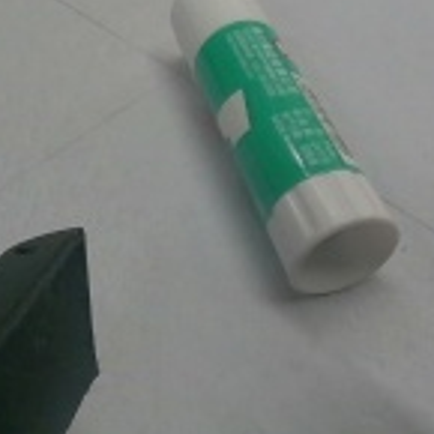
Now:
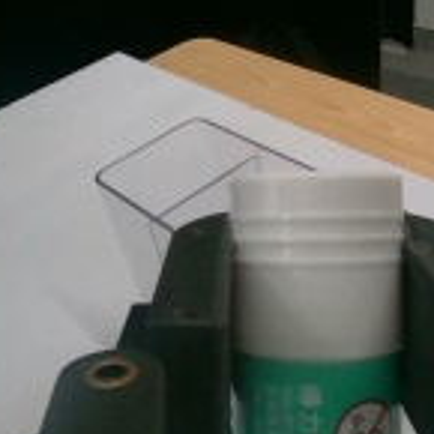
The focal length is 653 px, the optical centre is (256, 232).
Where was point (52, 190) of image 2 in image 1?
out of view
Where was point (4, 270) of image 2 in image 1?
out of view
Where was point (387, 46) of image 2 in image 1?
out of view
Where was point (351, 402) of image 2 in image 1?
moved
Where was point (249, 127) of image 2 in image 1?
out of view
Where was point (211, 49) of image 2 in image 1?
out of view
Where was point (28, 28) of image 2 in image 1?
out of view
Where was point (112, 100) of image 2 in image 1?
out of view
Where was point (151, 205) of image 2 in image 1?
out of view
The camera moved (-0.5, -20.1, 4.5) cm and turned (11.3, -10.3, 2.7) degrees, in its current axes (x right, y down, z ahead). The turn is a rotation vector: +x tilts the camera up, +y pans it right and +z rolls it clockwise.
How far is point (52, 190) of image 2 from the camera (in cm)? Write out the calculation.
Match in image 1: out of view, so can't triangulate
Estimated depth: about 46.6 cm
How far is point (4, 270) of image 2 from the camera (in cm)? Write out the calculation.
Match in image 1: out of view, so can't triangulate
Estimated depth: about 40.6 cm
